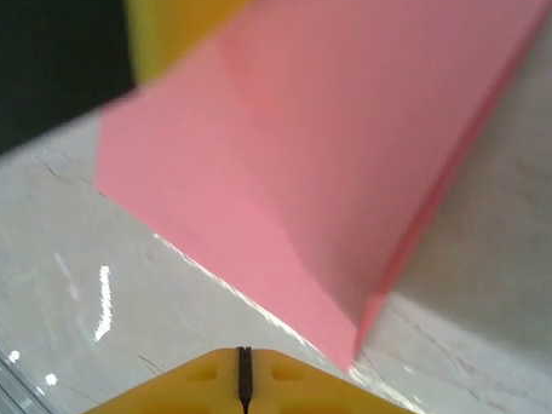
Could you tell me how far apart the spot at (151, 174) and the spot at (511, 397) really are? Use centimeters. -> Best guess: 10.5 centimeters.
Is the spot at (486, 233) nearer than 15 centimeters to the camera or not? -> yes
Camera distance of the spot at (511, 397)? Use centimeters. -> The depth is 10.3 centimeters.
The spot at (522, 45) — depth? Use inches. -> It's about 3.1 inches away.
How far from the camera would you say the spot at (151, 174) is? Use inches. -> About 5.5 inches from the camera.
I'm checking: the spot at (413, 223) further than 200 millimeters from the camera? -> no
